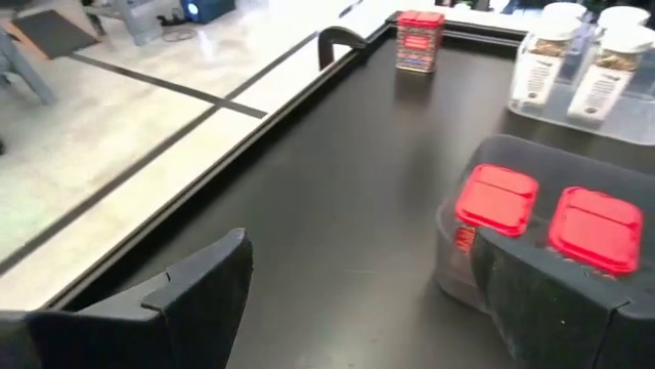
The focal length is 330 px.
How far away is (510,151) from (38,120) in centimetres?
293.0

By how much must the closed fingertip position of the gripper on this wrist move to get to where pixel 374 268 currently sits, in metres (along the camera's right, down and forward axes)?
(0.032, 0.058, 0.208)

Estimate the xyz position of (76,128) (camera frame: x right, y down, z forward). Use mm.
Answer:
(-1657, -385, 2134)

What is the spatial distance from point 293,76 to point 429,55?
6.526ft

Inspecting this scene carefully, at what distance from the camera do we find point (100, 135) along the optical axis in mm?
2058

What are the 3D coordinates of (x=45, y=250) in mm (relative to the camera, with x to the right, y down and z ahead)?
(-1268, 279, 1456)

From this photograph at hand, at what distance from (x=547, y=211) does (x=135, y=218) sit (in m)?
1.666

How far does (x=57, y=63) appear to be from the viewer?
9.426 ft

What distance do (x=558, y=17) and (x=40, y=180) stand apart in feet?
7.660

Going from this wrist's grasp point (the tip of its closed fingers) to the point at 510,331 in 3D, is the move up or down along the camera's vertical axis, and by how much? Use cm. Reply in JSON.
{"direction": "down", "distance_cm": 1.9}

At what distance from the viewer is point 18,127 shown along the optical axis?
7.190ft

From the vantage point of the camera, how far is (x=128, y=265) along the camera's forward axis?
0.338m

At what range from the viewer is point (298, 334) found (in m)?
0.280

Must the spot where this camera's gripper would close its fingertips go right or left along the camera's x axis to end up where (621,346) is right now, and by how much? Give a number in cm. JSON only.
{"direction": "right", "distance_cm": 4.0}

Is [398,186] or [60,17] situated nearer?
[398,186]

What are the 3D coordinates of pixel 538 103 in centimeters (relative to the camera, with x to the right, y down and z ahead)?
(27.8, -11.3, 43.8)

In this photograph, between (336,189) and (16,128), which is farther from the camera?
(16,128)

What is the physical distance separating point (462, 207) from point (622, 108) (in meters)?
0.299

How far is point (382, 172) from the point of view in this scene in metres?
0.405

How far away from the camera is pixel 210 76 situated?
2.484m

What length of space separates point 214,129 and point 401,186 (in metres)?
1.825

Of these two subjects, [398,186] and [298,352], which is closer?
[298,352]

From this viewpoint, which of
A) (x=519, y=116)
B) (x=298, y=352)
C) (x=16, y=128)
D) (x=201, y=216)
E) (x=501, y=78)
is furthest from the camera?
(x=16, y=128)

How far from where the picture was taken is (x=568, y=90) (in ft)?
1.322

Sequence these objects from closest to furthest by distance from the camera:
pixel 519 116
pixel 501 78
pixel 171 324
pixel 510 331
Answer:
pixel 171 324 → pixel 510 331 → pixel 519 116 → pixel 501 78

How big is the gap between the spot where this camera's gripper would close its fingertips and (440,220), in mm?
156

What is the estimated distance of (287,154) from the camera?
1.456 feet
